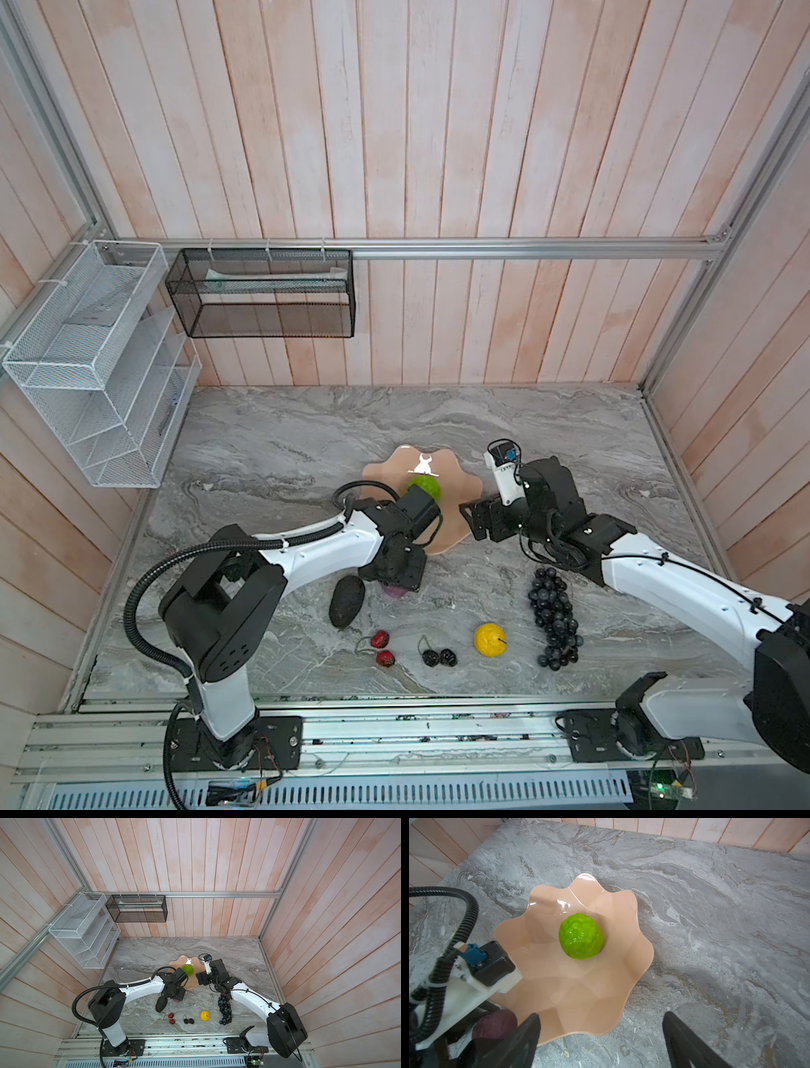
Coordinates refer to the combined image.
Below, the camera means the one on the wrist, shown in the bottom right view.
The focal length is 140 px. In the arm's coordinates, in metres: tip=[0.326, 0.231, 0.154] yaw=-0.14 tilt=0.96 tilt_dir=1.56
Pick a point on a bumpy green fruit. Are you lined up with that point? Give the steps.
Bumpy green fruit: pixel (581, 936)
Where the gripper would land if lowered vertically: (609, 1019)
Offset right in the image ≈ -0.038 m
Offset up in the image ≈ 0.104 m
Image right, in the arm's axes = (cos(yaw), sin(yaw)) = (cos(-0.14), sin(-0.14)) = (0.990, -0.140)
Image up, in the arm's axes = (-sin(yaw), cos(yaw)) = (0.140, 0.990)
Move = offset right · image right + offset up · image up = -0.038 · (0.990, -0.140) + 0.104 · (0.140, 0.990) = (-0.023, 0.108) m
Goal = tip + move = (0.326, 0.231) + (-0.023, 0.108) = (0.303, 0.339) m
Length of the move = √((-0.023)² + 0.108²) = 0.110 m
Lined up (within 0.02 m)? 0.110 ≥ 0.02, so no
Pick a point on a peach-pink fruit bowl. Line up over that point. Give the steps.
Peach-pink fruit bowl: pixel (582, 1002)
Where the gripper would land if lowered vertically: (609, 1019)
Offset right in the image ≈ -0.043 m
Offset up in the image ≈ 0.021 m
Image right, in the arm's axes = (cos(yaw), sin(yaw)) = (cos(-0.14), sin(-0.14)) = (0.990, -0.140)
Image up, in the arm's axes = (-sin(yaw), cos(yaw)) = (0.140, 0.990)
Move = offset right · image right + offset up · image up = -0.043 · (0.990, -0.140) + 0.021 · (0.140, 0.990) = (-0.040, 0.027) m
Goal = tip + move = (0.326, 0.231) + (-0.040, 0.027) = (0.286, 0.258) m
Length of the move = √((-0.040)² + 0.027²) = 0.048 m
Lined up to begin with (within 0.02 m)? 0.048 ≥ 0.02, so no
